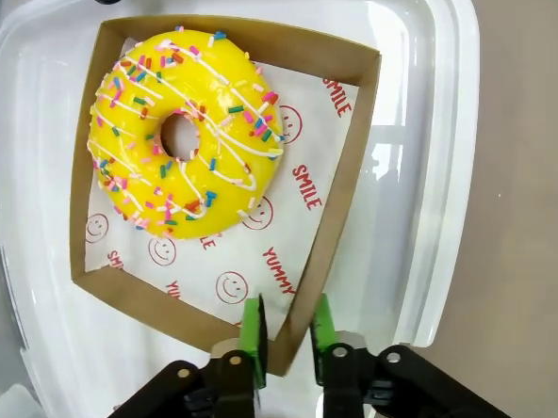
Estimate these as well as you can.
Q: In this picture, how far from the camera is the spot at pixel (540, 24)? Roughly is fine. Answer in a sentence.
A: From the viewpoint of this photo, the spot at pixel (540, 24) is 12 cm away.
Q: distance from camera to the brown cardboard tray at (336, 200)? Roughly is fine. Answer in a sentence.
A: Judging by eye, the brown cardboard tray at (336, 200) is 14 cm from the camera.
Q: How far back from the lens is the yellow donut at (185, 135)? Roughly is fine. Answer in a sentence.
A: Relative to the camera, the yellow donut at (185, 135) sits at a depth of 16 cm.
